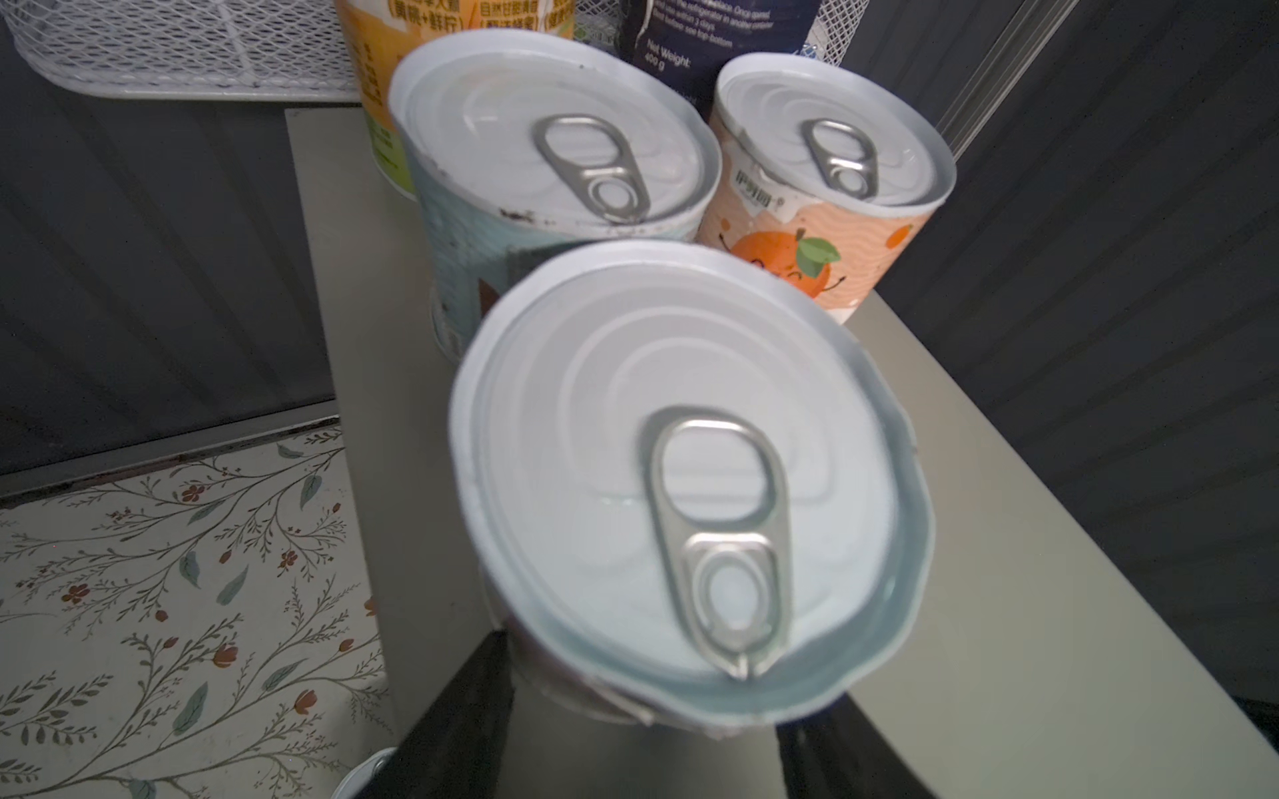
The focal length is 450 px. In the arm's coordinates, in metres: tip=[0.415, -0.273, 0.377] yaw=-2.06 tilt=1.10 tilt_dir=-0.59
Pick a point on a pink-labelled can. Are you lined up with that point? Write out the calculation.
Pink-labelled can: at (685, 485)
Where the gripper would land if lowered straight down: (636, 659)
Gap right in the picture ~ -0.003 m
Gap up in the picture ~ 0.016 m
Picture right, in the arm's axes = (cos(yaw), sin(yaw)) = (cos(-2.06), sin(-2.06)) = (-0.470, -0.883)
Picture up, in the arm's axes = (-sin(yaw), cos(yaw)) = (0.883, -0.470)
Move = gap right * picture right + gap up * picture up = -0.003 * (-0.470, -0.883) + 0.016 * (0.883, -0.470) = (0.016, -0.005) m
New position = tip + move = (0.415, -0.273) + (0.016, -0.005) = (0.431, -0.278) m
Distance to move = sqrt(0.016**2 + (-0.005)**2) = 0.017 m
Lined up (within 0.02 m)? 0.017 < 0.02, so yes
